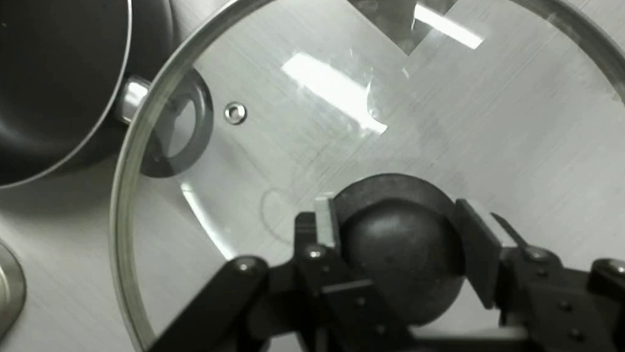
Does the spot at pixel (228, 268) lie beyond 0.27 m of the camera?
no
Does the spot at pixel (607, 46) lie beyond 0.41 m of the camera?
no
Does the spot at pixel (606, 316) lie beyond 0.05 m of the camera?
yes
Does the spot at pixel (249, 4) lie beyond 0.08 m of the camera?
yes
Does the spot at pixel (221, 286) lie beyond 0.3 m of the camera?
no
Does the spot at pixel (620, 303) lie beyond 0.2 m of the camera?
no
